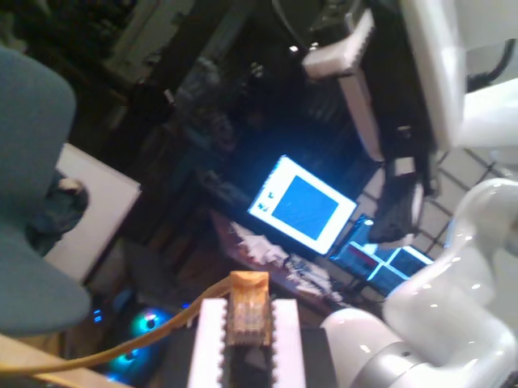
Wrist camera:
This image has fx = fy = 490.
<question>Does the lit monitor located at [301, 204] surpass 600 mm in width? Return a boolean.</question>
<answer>false</answer>
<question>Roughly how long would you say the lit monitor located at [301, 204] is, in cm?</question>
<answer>Roughly 42.0 cm.</answer>
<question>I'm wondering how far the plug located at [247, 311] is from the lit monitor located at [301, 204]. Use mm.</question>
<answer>Best guess: 2132 mm.</answer>
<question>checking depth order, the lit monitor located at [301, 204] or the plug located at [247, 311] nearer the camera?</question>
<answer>It looks like the plug is nearer.</answer>
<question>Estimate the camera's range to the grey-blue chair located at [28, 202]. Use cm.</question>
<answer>I'd estimate 148.6 cm.</answer>
